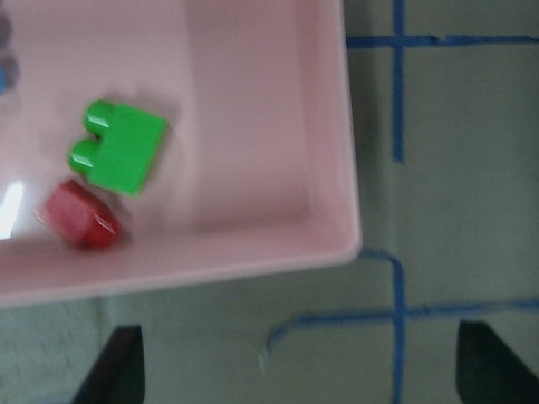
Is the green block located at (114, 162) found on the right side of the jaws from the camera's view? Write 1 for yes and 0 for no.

0

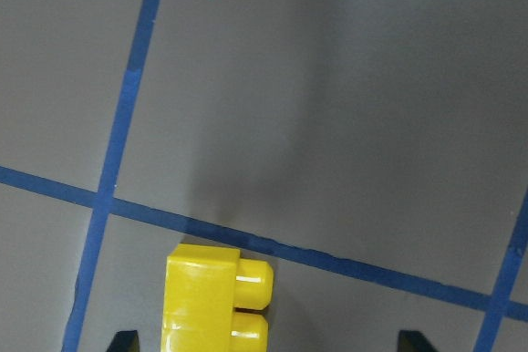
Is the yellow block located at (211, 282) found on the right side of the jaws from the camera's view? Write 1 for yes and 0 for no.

0

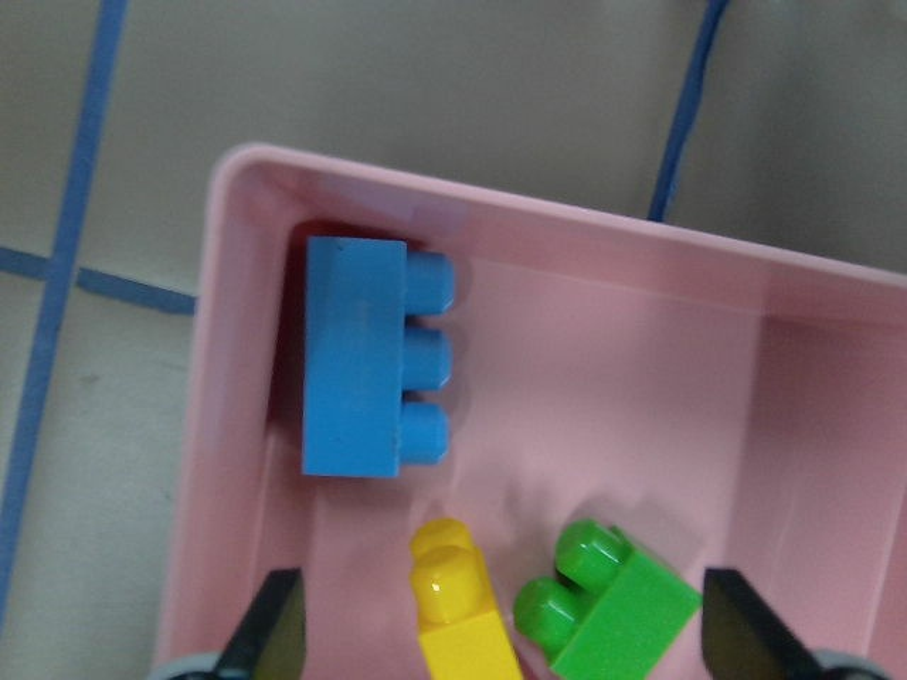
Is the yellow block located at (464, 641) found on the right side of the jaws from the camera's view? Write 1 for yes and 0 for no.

0

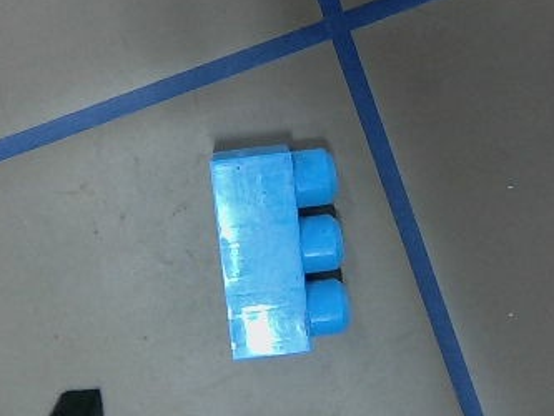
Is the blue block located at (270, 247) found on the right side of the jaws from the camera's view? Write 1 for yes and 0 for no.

0

